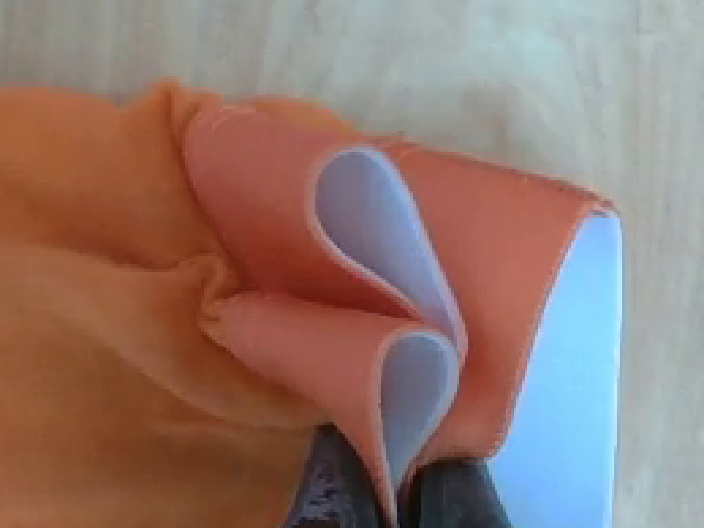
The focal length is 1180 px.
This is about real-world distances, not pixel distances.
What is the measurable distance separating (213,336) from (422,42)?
0.046m

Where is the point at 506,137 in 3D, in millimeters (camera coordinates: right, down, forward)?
(20, -16, 153)

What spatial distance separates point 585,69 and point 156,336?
0.064 meters

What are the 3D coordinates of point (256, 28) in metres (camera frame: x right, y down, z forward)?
(-0.012, -0.030, 0.151)

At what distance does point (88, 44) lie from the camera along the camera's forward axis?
0.496 feet

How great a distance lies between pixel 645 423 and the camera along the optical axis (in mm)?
159

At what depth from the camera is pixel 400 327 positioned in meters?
0.124

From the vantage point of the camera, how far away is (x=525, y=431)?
0.144 metres

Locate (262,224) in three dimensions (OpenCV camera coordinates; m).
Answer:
(-0.010, -0.004, 0.137)

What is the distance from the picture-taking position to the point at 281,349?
131mm

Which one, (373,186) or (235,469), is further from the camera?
(235,469)

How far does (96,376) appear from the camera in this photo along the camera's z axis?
0.497 ft

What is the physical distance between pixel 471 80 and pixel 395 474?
5.6 centimetres

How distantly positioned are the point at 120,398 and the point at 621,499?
6.9 cm

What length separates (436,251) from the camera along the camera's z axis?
0.135m

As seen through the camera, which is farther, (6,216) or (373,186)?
(6,216)

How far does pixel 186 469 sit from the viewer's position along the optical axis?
6.07 inches

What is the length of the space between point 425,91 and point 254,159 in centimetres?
2.7

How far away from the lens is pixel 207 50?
151 mm
